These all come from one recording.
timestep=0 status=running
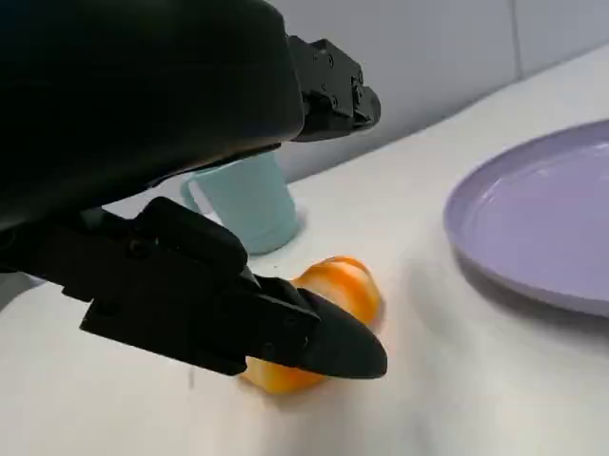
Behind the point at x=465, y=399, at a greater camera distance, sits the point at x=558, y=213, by 3.3 inches.
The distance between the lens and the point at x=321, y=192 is 19.0 inches.
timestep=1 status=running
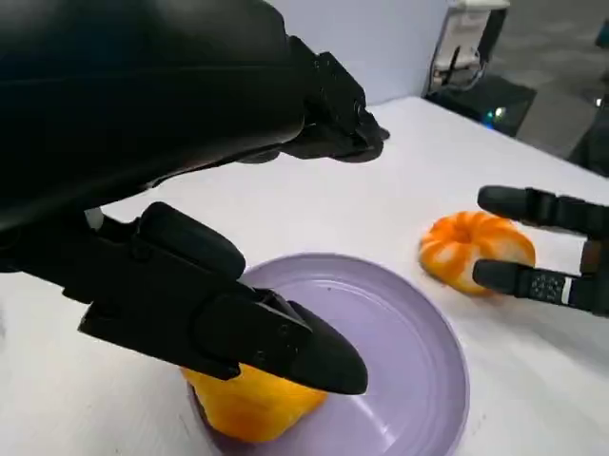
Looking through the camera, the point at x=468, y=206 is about 18.7 inches away.
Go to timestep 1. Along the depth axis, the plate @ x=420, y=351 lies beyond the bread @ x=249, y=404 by 3.6 inches.
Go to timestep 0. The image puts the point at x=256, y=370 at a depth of 8.6 inches.
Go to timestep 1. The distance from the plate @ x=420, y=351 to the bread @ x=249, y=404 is 6.1 inches.
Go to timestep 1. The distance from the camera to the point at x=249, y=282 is 13.4 inches.
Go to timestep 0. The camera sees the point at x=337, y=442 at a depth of 7.1 inches.
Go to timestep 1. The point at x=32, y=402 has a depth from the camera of 10.4 inches.
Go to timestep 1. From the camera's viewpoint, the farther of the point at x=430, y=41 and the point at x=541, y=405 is the point at x=430, y=41.
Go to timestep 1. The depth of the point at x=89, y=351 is 11.7 inches.
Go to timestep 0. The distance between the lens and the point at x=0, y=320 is 20.8 inches.
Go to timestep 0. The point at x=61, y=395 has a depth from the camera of 12.2 inches.
